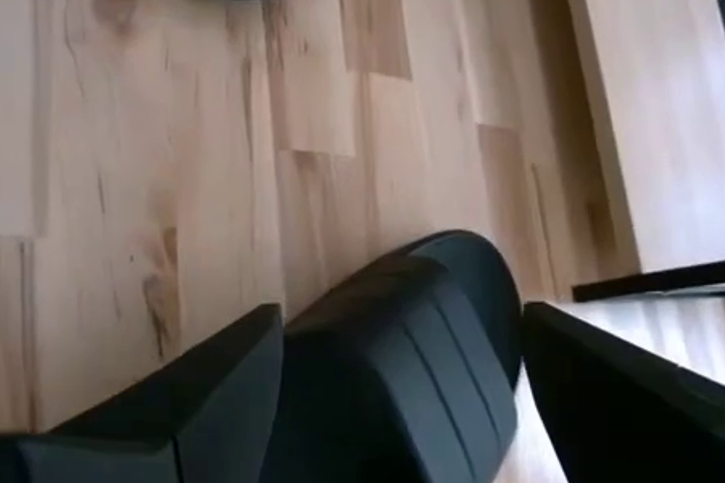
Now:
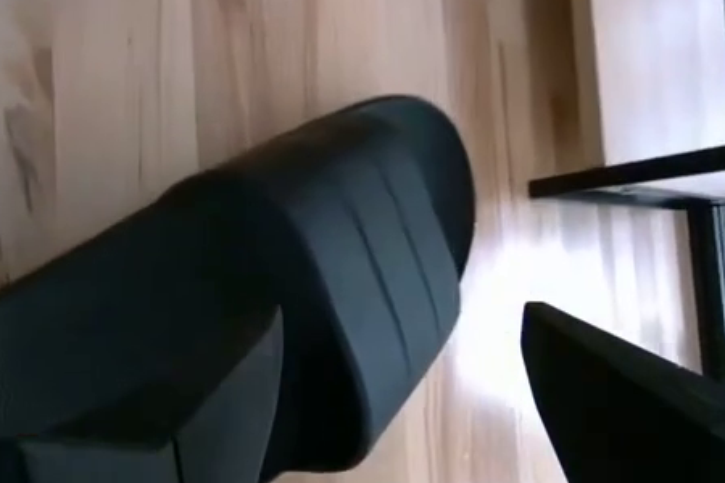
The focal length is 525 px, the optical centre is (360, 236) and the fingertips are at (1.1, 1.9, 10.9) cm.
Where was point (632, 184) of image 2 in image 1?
[674, 289]
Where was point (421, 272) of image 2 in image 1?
[480, 393]
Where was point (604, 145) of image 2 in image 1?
[639, 250]
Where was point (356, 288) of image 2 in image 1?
[426, 416]
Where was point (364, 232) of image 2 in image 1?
[430, 368]
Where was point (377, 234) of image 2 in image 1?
[440, 367]
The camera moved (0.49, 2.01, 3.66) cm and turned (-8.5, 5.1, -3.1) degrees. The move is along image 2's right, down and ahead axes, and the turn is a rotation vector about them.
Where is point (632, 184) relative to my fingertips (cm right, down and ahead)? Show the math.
Match in image 1: (674, 289)
Lens distortion: small
With the camera's turn undone = (674, 289) rotated by (8.5, -5.1, 3.1) degrees = (611, 225)
Shift in y = 225 − 184 = 41 px
Pixels from centre = 225 − 236 = -11 px
Depth = (focal length × move down − pixels from centre × move ahead) ÷ shift = (525 × 2.01 − (-11) × 3.66) ÷ 41 = (1055.25 − (-40.26)) ÷ 41 = 1095.51 ÷ 41 = 26.7 cm
Right of the camera = (x − centre x) × depth ÷ focal length = (632 − 360) × 26.7 ÷ 525 = 13.8 cm
Down from the camera = (y − centre y) × depth ÷ focal length = (184 − 236) × 26.7 ÷ 525 = -2.6 cm
Offset = (right, down, depth) − fingertips = (13.8, -2.6, 26.7) − (1.1, 1.9, 10.9) = (12.7, -4.5, 15.8) cm
Would the fingertips close on that exact spot? no
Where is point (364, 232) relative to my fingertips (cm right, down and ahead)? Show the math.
Match in image 1: (430, 368)
Lens distortion: small
With the camera's turn undone = (430, 368) rotated by (8.5, -5.1, 3.1) degrees = (377, 289)
Shift in y = 289 − 232 = 57 px
Pixels from centre = 289 − 236 = 53 px
Depth = (focal length × move down − pixels from centre × move ahead) ÷ shift = (525 × 2.01 − 53 × 3.66) ÷ 57 = (1055.25 − 193.98) ÷ 57 = 861.27 ÷ 57 = 15.1 cm
Right of the camera = (x − centre x) × depth ÷ focal length = (364 − 360) × 15.1 ÷ 525 = 0.1 cm
Down from the camera = (y − centre y) × depth ÷ focal length = (232 − 236) × 15.1 ÷ 525 = -0.1 cm
Offset = (right, down, depth) − fingertips = (0.1, -0.1, 15.1) − (1.1, 1.9, 10.9) = (-1.0, -2.0, 4.2) cm
Would the fingertips close on that exact spot? no
